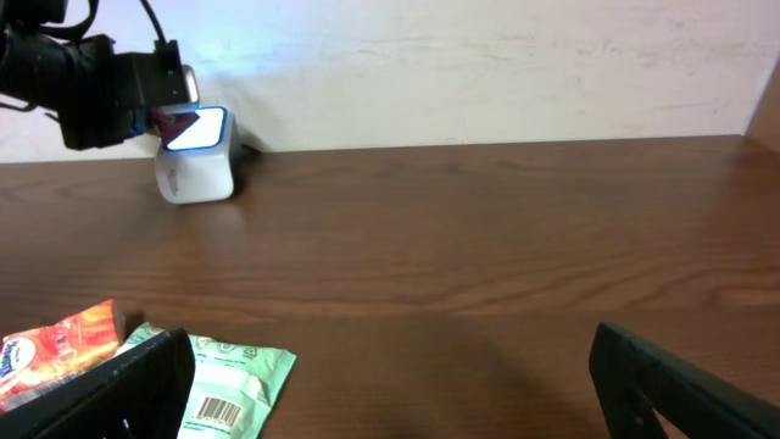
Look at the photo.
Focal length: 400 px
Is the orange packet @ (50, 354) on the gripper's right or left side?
Left, judging by the image.

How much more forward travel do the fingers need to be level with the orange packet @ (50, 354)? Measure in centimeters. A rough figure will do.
13cm more.

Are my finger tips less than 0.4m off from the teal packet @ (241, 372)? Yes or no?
Yes.

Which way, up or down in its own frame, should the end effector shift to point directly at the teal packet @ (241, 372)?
To aim directly at the teal packet @ (241, 372), the end effector must shift, in its own frame, down.

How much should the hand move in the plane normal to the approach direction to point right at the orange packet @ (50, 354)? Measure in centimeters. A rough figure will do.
It's 23cm to the left and 12cm down in the gripper's frame.

